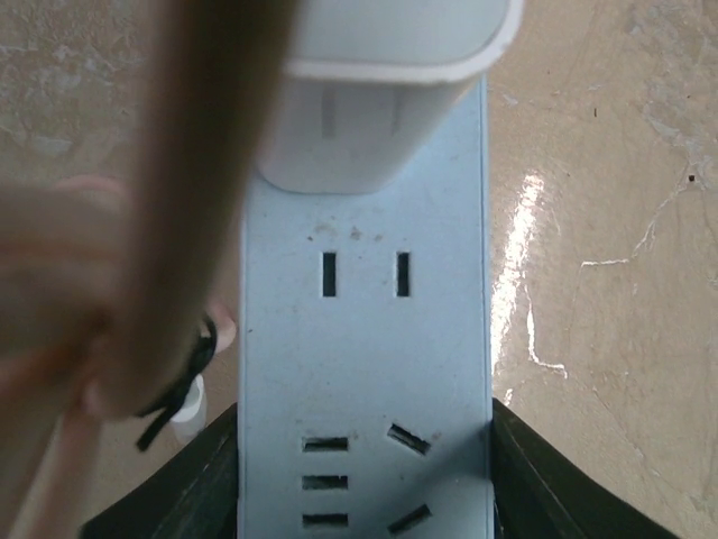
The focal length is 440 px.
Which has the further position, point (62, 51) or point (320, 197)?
point (62, 51)

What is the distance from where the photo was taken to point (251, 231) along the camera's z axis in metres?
0.076

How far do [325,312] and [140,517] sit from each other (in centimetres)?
3.8

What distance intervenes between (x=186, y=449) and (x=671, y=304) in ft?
0.663

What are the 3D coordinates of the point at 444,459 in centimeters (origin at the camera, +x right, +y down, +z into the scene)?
(1.4, 3.2, 7.4)

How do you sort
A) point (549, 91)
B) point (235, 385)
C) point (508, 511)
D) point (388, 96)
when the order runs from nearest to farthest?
point (388, 96), point (508, 511), point (235, 385), point (549, 91)

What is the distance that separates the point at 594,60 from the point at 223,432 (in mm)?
220

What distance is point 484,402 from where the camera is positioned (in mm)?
75

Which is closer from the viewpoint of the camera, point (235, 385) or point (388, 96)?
point (388, 96)

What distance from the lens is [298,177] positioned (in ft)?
0.224

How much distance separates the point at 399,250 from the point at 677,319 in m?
0.173

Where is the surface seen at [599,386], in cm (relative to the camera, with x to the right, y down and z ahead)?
(9.7, 4.7, 17.6)

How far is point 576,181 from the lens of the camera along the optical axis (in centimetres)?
18.8

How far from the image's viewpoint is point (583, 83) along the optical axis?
0.196 m

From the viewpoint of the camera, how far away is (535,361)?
0.567ft

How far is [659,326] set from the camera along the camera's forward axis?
185mm

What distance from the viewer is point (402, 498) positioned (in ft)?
0.242

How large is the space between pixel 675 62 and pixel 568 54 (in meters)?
0.058

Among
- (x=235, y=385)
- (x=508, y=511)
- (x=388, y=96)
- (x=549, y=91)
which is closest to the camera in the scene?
(x=388, y=96)

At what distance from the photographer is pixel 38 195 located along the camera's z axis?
14.7 centimetres

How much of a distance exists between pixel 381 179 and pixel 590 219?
15.1 centimetres

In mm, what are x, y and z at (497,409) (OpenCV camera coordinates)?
(24, 25, 78)

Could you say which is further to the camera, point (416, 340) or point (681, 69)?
point (681, 69)
